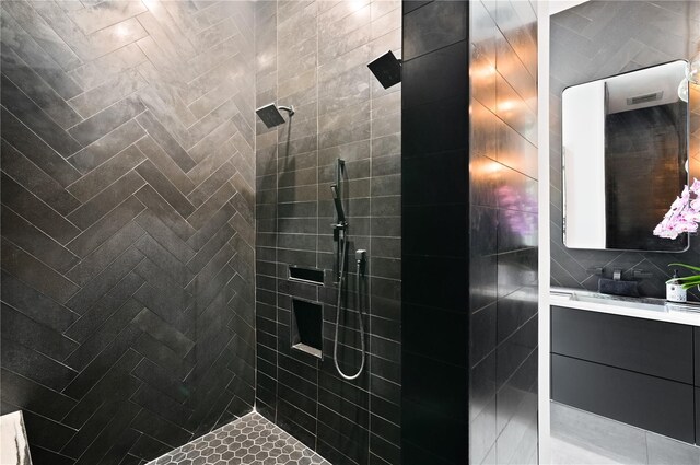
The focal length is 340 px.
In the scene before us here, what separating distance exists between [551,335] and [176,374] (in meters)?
2.59

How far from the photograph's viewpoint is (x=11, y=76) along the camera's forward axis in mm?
1680

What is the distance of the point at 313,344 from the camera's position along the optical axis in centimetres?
241

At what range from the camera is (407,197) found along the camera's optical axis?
0.88 metres

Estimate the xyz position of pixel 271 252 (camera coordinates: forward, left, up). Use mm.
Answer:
(2592, 600, -151)

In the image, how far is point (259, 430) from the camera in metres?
2.50

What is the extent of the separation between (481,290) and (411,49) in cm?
65

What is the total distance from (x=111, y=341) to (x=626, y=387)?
3096 mm

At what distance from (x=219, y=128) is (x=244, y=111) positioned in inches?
10.9

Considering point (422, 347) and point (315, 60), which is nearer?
point (422, 347)

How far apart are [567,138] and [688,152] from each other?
2.30 ft

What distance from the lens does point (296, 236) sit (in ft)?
7.85

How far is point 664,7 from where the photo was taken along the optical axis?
2178 millimetres

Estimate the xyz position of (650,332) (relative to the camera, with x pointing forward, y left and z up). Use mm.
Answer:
(1960, -1742, -577)

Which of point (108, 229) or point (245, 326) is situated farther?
point (245, 326)

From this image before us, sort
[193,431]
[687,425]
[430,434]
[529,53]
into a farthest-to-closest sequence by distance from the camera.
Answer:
1. [193,431]
2. [687,425]
3. [529,53]
4. [430,434]

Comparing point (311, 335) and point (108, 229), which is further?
point (311, 335)

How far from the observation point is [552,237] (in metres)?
2.67

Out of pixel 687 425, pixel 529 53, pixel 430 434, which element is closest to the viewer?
pixel 430 434

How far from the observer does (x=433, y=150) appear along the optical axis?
0.84 metres

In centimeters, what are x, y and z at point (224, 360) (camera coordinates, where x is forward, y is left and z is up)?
(253, 94, -96)

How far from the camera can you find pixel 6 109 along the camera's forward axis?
166cm

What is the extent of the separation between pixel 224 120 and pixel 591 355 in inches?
118
